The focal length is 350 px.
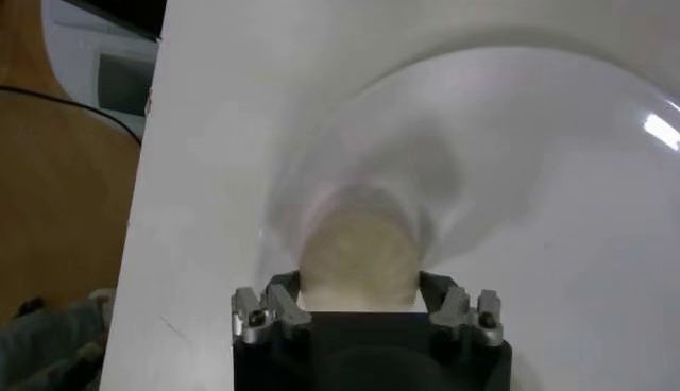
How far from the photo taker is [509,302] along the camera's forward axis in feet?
0.78

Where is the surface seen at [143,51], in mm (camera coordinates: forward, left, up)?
(758, 440, 320)

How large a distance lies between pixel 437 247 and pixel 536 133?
0.10 metres

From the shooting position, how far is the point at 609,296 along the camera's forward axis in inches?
9.14

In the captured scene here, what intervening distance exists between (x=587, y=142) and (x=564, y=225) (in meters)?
0.06

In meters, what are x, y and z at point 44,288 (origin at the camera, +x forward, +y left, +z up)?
(1.125, 0.978, -0.298)

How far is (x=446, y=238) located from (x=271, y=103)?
0.509 ft

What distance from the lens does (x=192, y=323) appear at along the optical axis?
26.4cm

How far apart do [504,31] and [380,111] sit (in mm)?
100

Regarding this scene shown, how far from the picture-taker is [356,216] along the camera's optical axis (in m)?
0.24

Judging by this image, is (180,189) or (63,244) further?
(63,244)

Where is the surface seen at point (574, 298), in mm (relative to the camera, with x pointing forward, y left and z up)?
(235, -157, -69)

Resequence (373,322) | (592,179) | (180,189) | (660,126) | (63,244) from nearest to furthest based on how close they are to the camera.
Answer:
1. (373,322)
2. (660,126)
3. (592,179)
4. (180,189)
5. (63,244)

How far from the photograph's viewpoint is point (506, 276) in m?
0.24

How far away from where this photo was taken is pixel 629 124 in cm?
20.7

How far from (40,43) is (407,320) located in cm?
138.4

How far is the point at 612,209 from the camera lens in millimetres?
225

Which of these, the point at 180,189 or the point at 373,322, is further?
the point at 180,189

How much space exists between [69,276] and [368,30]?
1.31 meters

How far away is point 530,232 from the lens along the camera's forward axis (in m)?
0.23

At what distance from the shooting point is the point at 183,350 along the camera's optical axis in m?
0.27

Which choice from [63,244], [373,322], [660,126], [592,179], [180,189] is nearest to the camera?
[373,322]

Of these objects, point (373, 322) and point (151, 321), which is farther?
point (151, 321)
